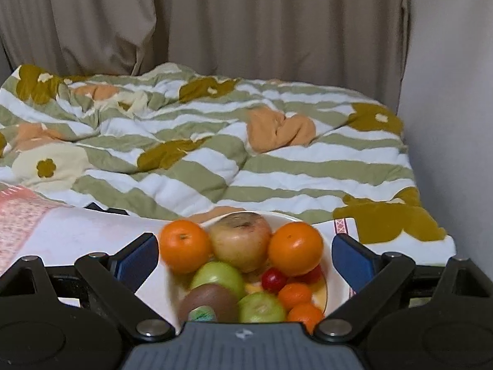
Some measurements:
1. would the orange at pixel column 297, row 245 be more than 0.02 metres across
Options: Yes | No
Yes
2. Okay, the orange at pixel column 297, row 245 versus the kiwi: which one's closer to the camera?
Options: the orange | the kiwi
the kiwi
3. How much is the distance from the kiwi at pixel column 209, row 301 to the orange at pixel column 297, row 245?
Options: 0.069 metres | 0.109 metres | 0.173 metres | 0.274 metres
0.109 metres
